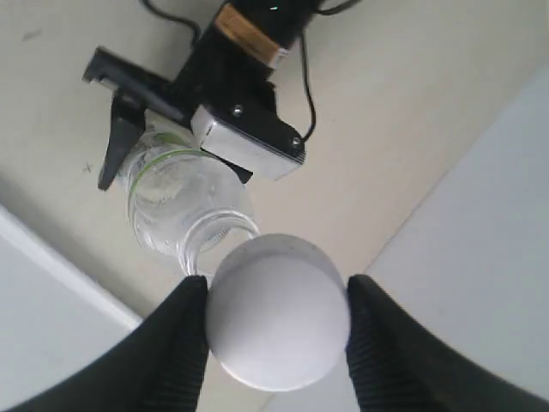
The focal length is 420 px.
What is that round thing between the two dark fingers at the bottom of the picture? It looks like a white cap.
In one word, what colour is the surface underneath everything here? Beige
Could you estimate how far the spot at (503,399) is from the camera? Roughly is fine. 6 cm
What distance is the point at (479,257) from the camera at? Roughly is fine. 51 cm
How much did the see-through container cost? I can't tell its price from the photo.
